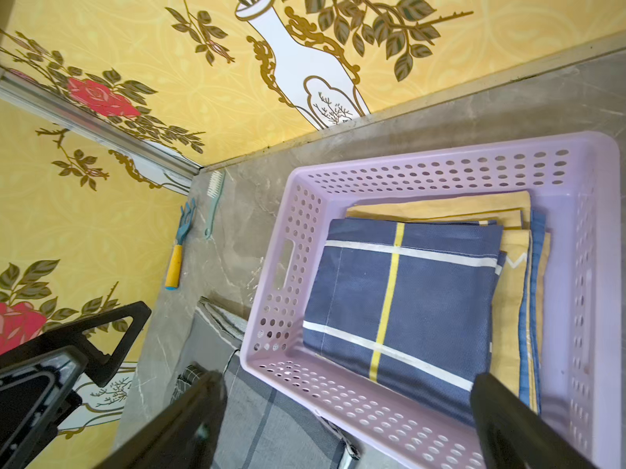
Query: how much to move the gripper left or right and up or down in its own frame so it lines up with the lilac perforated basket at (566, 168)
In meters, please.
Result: 0.196 metres right, 0.034 metres up.
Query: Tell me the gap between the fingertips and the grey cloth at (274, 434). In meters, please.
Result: Around 0.334 metres.
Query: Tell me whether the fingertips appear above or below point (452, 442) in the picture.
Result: Above.
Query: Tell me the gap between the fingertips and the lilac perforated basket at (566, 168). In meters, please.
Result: Around 0.263 metres.
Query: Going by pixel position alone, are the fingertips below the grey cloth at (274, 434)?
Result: No.
